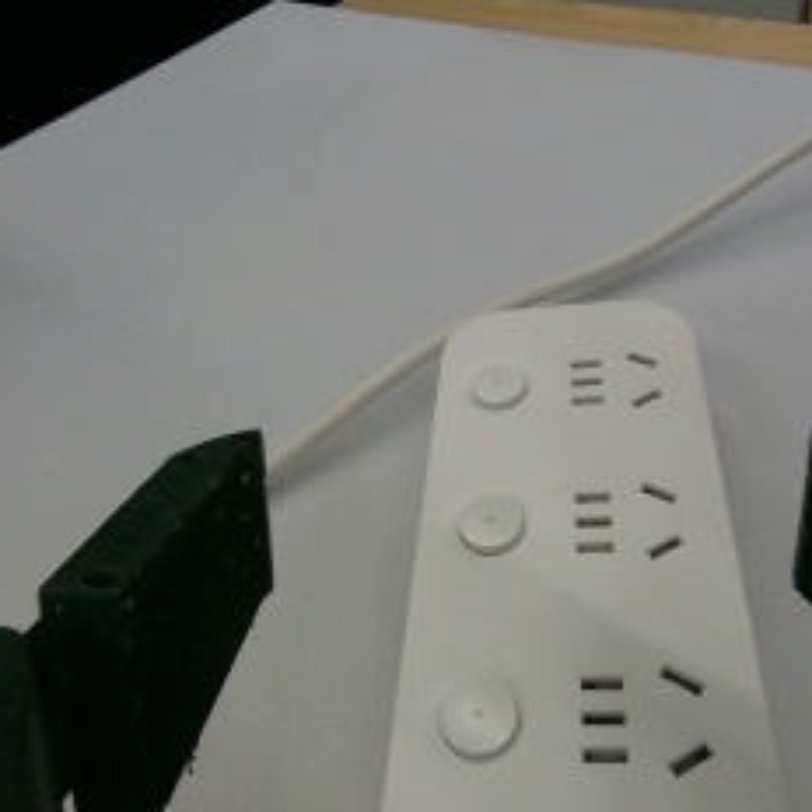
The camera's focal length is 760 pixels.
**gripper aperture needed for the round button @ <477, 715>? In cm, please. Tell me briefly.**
The round button @ <477, 715> measures 1.4 cm across.

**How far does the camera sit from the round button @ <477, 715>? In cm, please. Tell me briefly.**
The range from the camera to the round button @ <477, 715> is 13.8 cm.

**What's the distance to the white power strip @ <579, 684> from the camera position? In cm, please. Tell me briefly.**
The camera sees the white power strip @ <579, 684> at a depth of 14.0 cm.

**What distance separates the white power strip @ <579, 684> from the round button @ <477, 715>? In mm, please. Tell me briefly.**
The distance from the white power strip @ <579, 684> to the round button @ <477, 715> is 19 mm.

